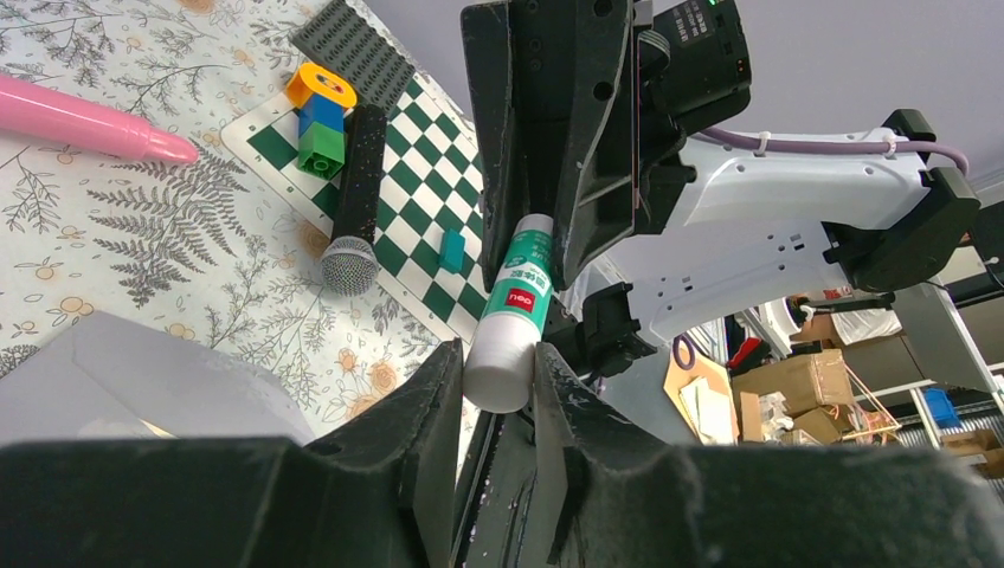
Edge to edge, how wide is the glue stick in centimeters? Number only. 2
